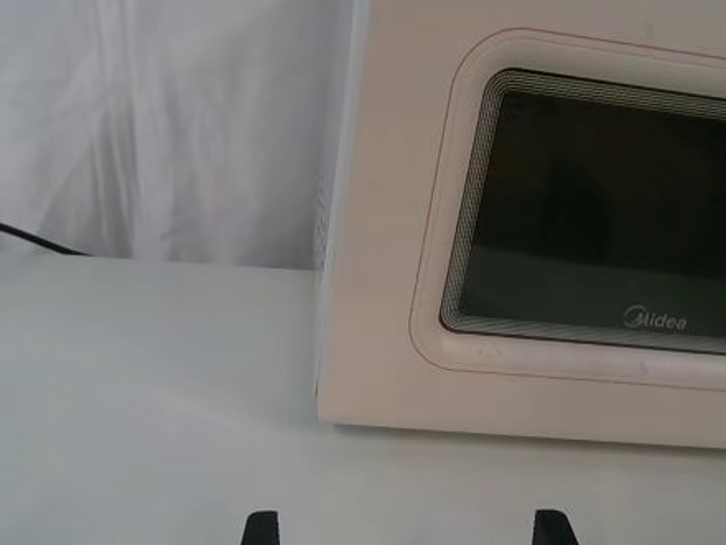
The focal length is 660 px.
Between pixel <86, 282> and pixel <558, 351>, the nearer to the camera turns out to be pixel <558, 351>.
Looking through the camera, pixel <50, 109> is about 55.2 centimetres away.
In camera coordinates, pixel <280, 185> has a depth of 60.2 centimetres.
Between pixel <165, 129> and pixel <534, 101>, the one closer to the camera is pixel <534, 101>.
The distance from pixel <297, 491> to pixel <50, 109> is 41.0 centimetres.
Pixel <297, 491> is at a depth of 31.4 centimetres.
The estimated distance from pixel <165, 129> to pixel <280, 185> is 11.0 centimetres.
